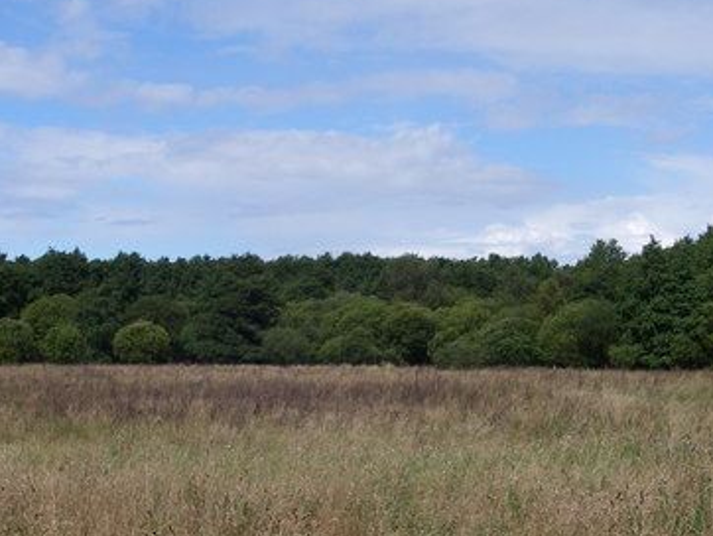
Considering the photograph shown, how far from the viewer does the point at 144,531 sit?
19.2ft

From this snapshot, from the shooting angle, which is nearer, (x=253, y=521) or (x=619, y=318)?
(x=253, y=521)

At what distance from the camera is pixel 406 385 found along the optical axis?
1846cm

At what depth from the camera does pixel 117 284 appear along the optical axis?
2679 inches

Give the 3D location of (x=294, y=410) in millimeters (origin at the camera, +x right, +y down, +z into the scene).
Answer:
(-897, 2064, 14177)

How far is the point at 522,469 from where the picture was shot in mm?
8238

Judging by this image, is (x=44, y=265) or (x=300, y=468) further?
(x=44, y=265)

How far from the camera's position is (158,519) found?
6.23m

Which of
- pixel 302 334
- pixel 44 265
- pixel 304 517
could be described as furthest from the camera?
pixel 44 265

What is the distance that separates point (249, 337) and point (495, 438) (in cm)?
4495

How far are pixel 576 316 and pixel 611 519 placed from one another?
131 ft

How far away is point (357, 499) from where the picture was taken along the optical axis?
23.2 feet

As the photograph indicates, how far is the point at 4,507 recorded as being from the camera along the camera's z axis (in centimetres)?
640

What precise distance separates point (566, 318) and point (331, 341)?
41.1 ft

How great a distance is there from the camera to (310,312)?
62725 millimetres

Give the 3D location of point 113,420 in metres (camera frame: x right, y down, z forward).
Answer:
(-3.35, 2.10, 13.45)

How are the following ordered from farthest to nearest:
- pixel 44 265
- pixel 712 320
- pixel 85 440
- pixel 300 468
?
1. pixel 44 265
2. pixel 712 320
3. pixel 85 440
4. pixel 300 468

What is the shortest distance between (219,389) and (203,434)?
5.97 m

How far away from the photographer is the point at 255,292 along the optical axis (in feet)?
195

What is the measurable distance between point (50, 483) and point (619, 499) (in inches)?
158

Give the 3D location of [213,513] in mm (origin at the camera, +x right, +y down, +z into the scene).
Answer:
(-931, 1599, 6355)

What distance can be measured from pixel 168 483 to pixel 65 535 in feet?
4.67

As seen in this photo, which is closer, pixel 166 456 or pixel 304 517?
pixel 304 517
